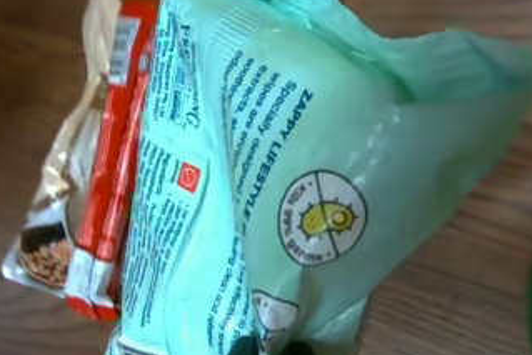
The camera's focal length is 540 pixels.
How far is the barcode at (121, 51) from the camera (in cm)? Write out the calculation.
Physical size ≈ 3.2 cm
Edge pixels: (114, 82), (129, 17)
Size in pixels = √((129 - 114)² + (82 - 17)²) = 67 px
Depth = focal length × physical size / size in pixels = 540 × 3.2 / 67 = 25.8 cm
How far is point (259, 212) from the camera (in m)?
0.08
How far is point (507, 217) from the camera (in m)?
0.21
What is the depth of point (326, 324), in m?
0.09
